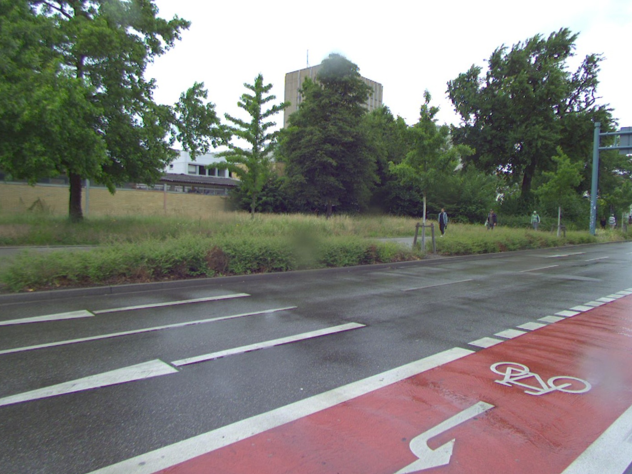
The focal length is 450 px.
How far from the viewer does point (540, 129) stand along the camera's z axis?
38534 millimetres

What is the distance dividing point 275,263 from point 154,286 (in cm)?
330

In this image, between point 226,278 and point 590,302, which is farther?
point 226,278

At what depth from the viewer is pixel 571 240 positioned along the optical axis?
26.4 meters

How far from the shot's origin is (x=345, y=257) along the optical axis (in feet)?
43.3

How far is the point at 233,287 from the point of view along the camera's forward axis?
10.4 metres

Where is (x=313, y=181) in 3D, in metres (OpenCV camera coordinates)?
(-0.17, -3.50, 29.28)

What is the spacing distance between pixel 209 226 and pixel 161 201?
46.5 feet

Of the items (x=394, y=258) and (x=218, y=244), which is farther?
(x=394, y=258)

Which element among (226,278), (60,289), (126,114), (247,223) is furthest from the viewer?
(247,223)

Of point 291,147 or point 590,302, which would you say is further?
point 291,147

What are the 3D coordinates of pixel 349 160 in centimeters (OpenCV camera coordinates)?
(211, -462, 2813)

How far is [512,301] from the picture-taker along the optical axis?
8513mm

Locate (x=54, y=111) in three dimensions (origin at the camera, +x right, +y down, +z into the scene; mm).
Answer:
(-6910, -3182, 11651)

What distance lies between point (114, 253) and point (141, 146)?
10050 mm

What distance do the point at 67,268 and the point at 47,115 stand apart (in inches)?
195

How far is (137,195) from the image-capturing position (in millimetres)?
29746

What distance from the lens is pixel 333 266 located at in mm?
12808

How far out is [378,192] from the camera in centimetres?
3875

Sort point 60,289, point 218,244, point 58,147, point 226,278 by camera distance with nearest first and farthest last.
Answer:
point 60,289
point 226,278
point 218,244
point 58,147

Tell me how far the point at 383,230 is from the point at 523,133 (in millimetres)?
21891

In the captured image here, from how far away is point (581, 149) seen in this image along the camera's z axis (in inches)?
1719

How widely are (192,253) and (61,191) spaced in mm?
20490
